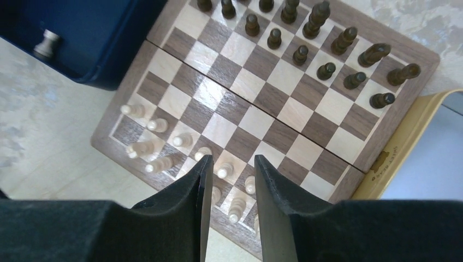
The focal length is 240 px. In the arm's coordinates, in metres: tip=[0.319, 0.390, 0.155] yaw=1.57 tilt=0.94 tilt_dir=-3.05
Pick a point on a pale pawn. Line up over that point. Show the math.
Pale pawn: pixel (162, 164)
Where the gripper would land: (247, 151)
Offset right in the picture ~ -0.088 m
Offset up in the picture ~ -0.012 m
Picture right, in the arm's axes = (cos(yaw), sin(yaw)) = (cos(1.57), sin(1.57)) = (0.001, 1.000)
Picture up, in the arm's axes = (-sin(yaw), cos(yaw)) = (-1.000, 0.001)
Move = offset right * picture right + offset up * picture up = -0.088 * (0.001, 1.000) + (-0.012) * (-1.000, 0.001) = (0.012, -0.088) m
Target = tip + move = (0.319, 0.390) + (0.012, -0.088) = (0.331, 0.302) m
Length of the move = sqrt(0.012**2 + (-0.088)**2) = 0.089 m
Lined up to begin with (within 0.02 m)? 0.089 >= 0.02, so no
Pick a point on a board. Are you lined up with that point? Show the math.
Board: pixel (327, 111)
Where the gripper would land: (247, 151)
Offset right in the picture ~ 0.086 m
Offset up in the picture ~ 0.043 m
Picture right, in the arm's axes = (cos(yaw), sin(yaw)) = (cos(1.57), sin(1.57)) = (0.001, 1.000)
Picture up, in the arm's axes = (-sin(yaw), cos(yaw)) = (-1.000, 0.001)
Move = offset right * picture right + offset up * picture up = 0.086 * (0.001, 1.000) + 0.043 * (-1.000, 0.001) = (-0.043, 0.086) m
Target = tip + move = (0.319, 0.390) + (-0.043, 0.086) = (0.276, 0.476) m
Length of the move = sqrt((-0.043)**2 + 0.086**2) = 0.096 m
Lined up (within 0.02 m)? 0.096 >= 0.02, so no
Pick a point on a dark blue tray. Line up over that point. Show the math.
Dark blue tray: pixel (101, 27)
Where the gripper would land: (247, 151)
Offset right in the picture ~ -0.188 m
Offset up in the picture ~ 0.159 m
Picture right, in the arm's axes = (cos(yaw), sin(yaw)) = (cos(1.57), sin(1.57)) = (0.001, 1.000)
Picture up, in the arm's axes = (-sin(yaw), cos(yaw)) = (-1.000, 0.001)
Move = offset right * picture right + offset up * picture up = -0.188 * (0.001, 1.000) + 0.159 * (-1.000, 0.001) = (-0.159, -0.188) m
Target = tip + move = (0.319, 0.390) + (-0.159, -0.188) = (0.160, 0.202) m
Length of the move = sqrt((-0.159)**2 + (-0.188)**2) = 0.246 m
Lined up to begin with (within 0.02 m)? 0.246 >= 0.02, so no
